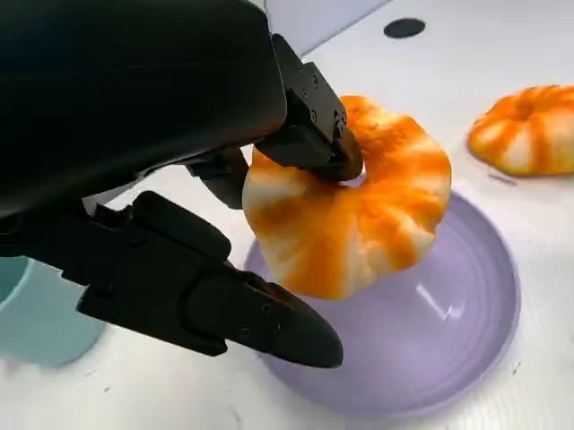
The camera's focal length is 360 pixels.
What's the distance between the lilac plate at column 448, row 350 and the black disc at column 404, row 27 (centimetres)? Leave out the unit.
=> 46.1
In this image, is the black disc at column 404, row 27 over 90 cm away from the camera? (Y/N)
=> N.
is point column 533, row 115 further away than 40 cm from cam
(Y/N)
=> N.
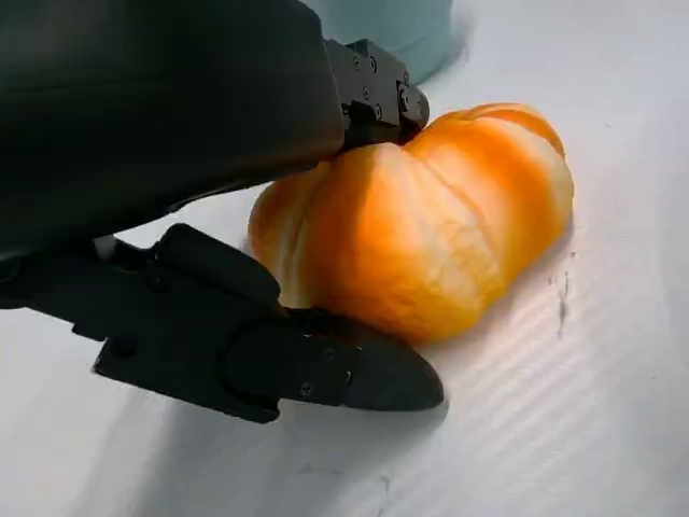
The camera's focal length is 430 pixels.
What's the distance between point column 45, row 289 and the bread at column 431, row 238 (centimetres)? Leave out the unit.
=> 7.9
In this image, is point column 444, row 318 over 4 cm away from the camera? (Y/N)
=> Y.
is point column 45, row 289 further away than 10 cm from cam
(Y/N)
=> N.
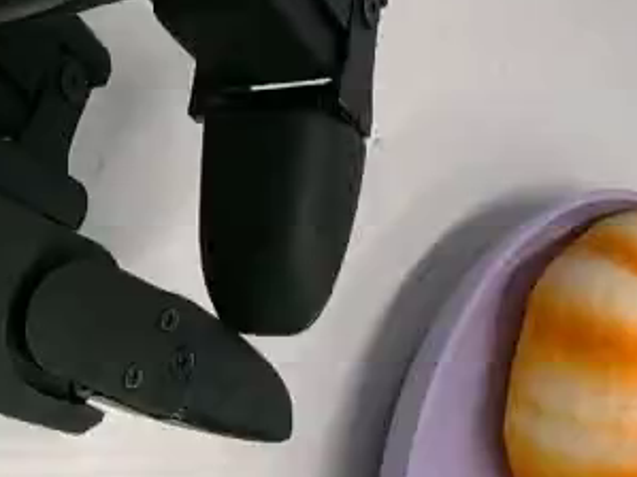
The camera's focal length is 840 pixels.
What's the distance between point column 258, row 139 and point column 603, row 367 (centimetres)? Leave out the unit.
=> 14.7
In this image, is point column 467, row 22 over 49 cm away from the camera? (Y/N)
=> N.
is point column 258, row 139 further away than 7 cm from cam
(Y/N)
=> Y.
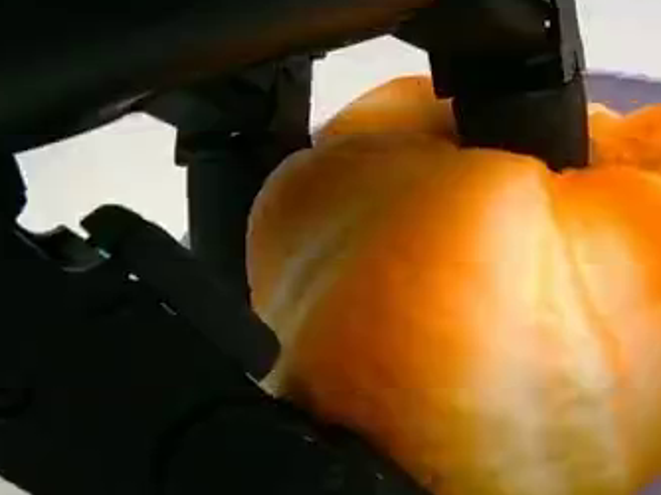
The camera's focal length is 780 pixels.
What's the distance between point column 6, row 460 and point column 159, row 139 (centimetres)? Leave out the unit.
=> 23.5
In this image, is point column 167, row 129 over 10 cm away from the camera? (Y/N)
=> Y.
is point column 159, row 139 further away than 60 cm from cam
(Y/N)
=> N.
